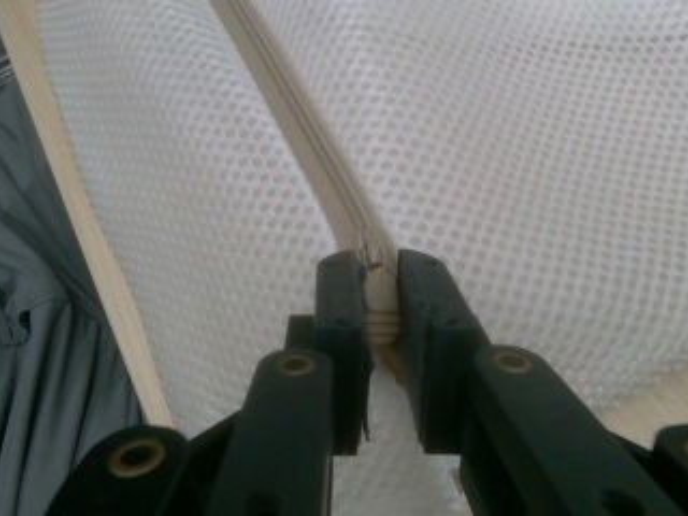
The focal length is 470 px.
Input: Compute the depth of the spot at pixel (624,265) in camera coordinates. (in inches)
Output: Maybe 5.7 in.
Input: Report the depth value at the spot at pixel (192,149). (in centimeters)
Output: 15.1 cm, roughly.
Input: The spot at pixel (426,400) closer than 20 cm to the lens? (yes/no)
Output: yes
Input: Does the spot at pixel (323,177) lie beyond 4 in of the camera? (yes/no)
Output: yes
